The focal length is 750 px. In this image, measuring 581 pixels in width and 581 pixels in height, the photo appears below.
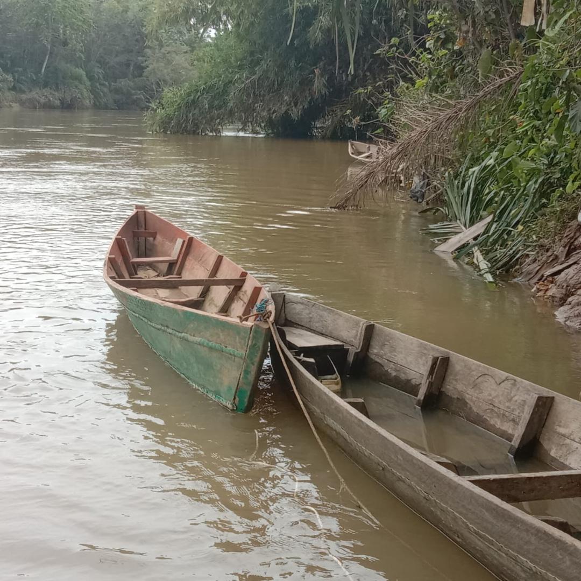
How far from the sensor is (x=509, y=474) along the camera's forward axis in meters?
4.25

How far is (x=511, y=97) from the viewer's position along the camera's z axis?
30.5ft

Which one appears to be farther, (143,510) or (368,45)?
(368,45)

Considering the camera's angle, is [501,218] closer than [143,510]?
No

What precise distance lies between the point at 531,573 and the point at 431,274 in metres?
6.48

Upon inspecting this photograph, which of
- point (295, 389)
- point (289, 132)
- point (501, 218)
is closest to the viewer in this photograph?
point (295, 389)

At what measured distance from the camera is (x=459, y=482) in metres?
3.66

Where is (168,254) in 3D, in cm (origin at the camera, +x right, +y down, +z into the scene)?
(-140, -42, 862)

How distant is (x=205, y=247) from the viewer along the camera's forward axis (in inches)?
306

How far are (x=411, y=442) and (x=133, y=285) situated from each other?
9.67 ft

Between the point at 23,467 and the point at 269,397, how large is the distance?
1.88 metres

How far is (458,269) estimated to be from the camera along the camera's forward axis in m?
9.88

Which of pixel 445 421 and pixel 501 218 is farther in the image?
pixel 501 218

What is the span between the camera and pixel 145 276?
808 cm

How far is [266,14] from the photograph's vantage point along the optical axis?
2825 cm

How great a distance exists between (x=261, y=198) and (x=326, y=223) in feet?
9.03

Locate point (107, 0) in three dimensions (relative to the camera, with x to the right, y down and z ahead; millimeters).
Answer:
(-15684, -24804, 64438)

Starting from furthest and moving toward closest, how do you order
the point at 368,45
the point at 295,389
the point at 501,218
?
the point at 368,45 > the point at 501,218 > the point at 295,389

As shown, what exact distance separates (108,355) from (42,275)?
276 cm

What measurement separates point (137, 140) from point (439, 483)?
85.7 ft

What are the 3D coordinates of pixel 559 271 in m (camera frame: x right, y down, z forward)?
(3.02, -0.21, 8.46)

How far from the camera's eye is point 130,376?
239 inches

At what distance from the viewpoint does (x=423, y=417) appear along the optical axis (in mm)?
5434
